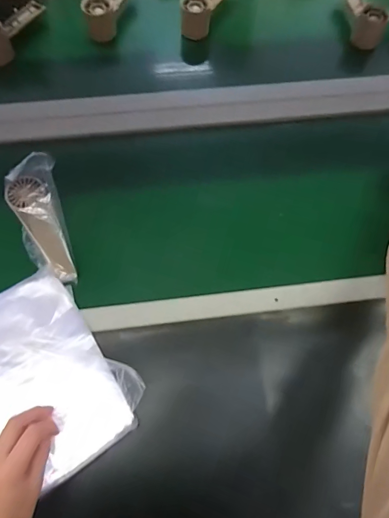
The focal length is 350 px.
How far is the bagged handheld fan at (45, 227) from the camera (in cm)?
49.9
